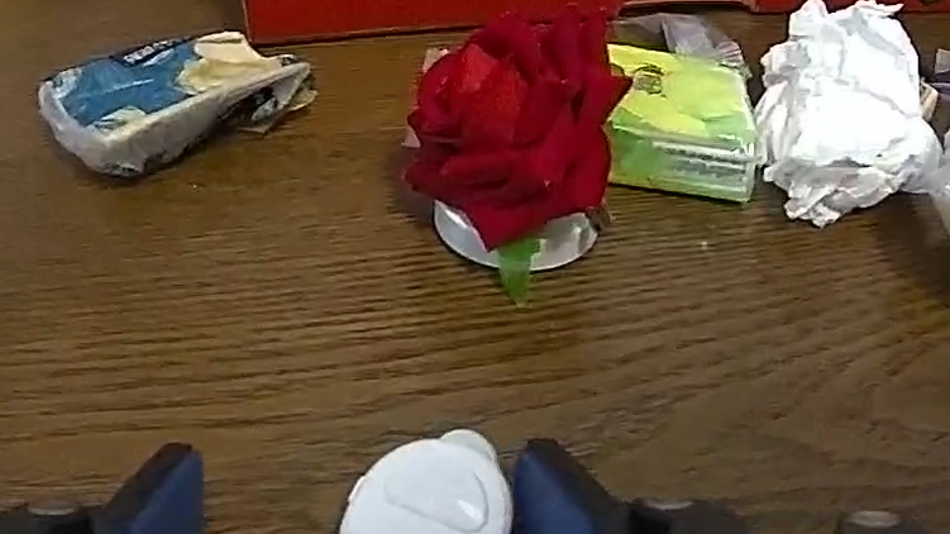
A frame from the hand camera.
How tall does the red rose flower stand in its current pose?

49 millimeters

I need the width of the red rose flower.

44 millimeters

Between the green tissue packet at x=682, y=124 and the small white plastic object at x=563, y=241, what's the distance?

50 millimeters

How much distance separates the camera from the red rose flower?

202 millimeters

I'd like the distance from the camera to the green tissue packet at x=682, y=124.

232 millimeters

